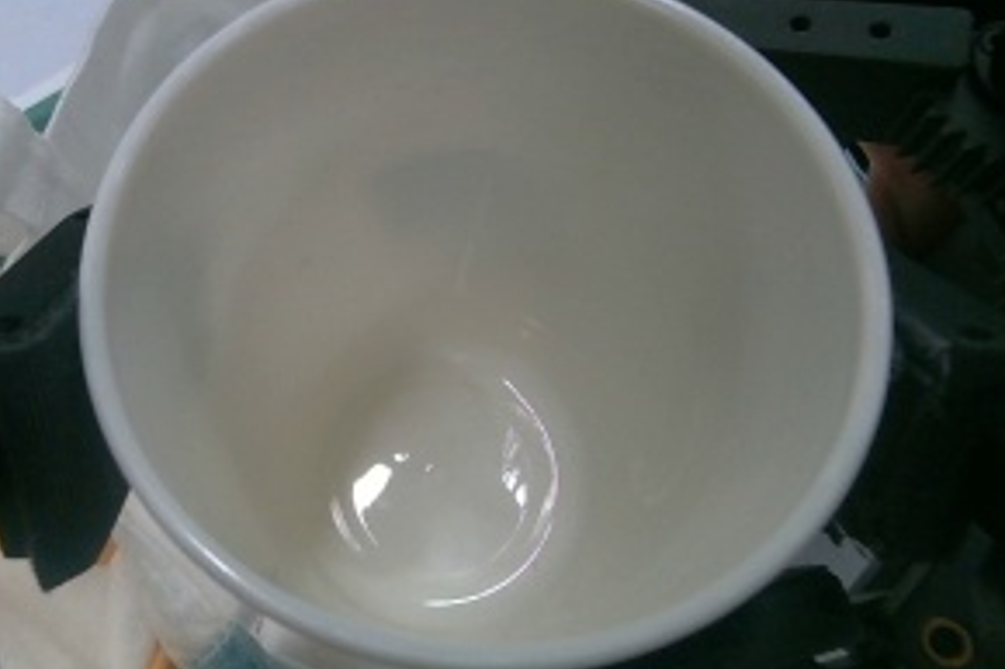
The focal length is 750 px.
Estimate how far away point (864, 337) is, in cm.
7.1
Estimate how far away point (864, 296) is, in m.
0.072
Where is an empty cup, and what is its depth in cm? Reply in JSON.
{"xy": [479, 327], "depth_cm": 13.2}
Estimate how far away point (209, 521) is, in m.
0.070
